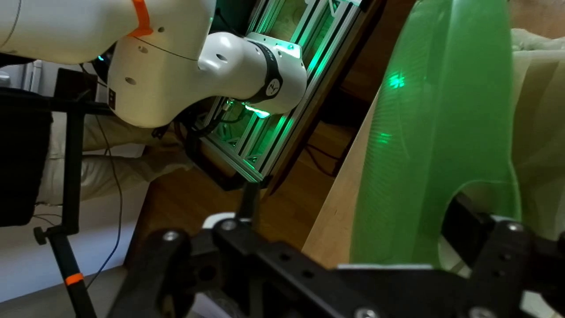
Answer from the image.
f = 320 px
Can you tell how far the surface at (297,119) is from the camera?
Answer:
757 millimetres.
Is it the case that the surface at (167,267) is closer to the camera than the surface at (72,40)?
Answer:
yes
How far are the surface at (198,95) and the surface at (297,119) from each other?
Answer:
Best guess: 285 millimetres.
does the camera sit more than 250 millimetres from the surface at (198,95)
Answer:
yes
What's the range from the camera to the surface at (200,215)?
Answer:
It's roughly 2078 millimetres from the lens.
From the camera's point of view, which is nearer: the surface at (143,103) or the surface at (417,277)?
Answer:
That's the surface at (417,277).
Distance, the surface at (72,40) to the surface at (143,103)?
Answer:
Best guess: 115 millimetres.
The surface at (200,215) is how far from the surface at (167,267)?
Answer:
The distance is about 2075 millimetres.
